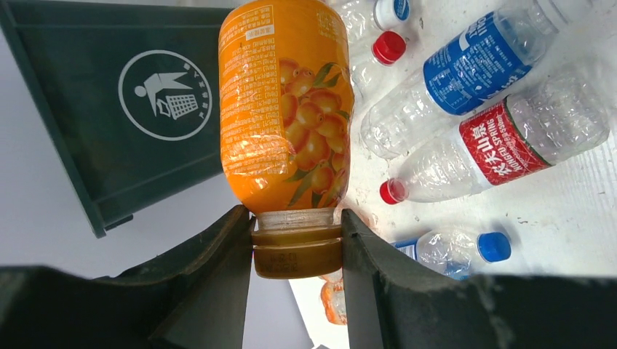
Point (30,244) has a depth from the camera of 0.56 m.
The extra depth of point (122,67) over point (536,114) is 0.18 m.
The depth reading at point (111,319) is 0.05 m.
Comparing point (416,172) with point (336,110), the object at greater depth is point (416,172).
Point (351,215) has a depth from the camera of 0.13 m.
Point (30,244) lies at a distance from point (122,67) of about 0.39 m.
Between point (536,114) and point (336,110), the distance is 0.20 m.
